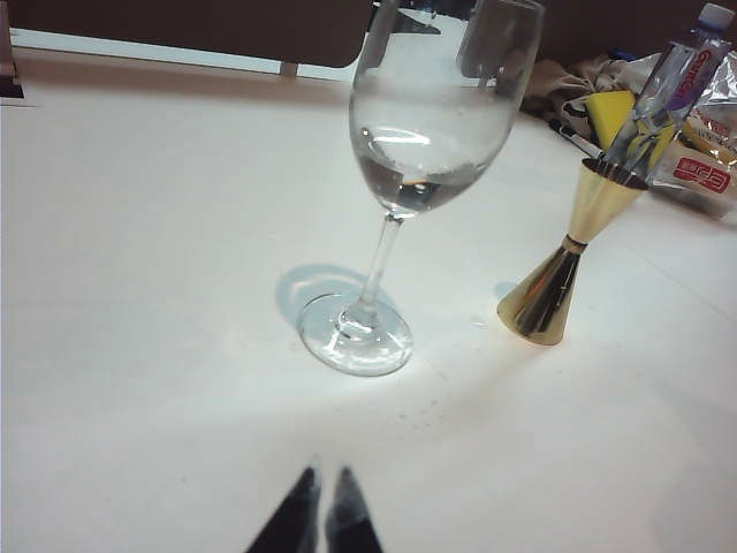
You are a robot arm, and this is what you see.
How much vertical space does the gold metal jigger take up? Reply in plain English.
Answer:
As it sits, the gold metal jigger is 12.5 centimetres tall.
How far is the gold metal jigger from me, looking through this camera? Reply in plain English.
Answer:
The range from the camera to the gold metal jigger is 36.9 centimetres.
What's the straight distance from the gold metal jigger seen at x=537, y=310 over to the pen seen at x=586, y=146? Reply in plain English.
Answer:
The direct distance between the gold metal jigger seen at x=537, y=310 and the pen seen at x=586, y=146 works out to 54.4 centimetres.
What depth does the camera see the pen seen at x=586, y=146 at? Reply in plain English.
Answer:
Looking through the camera, the pen seen at x=586, y=146 is about 81.5 centimetres away.
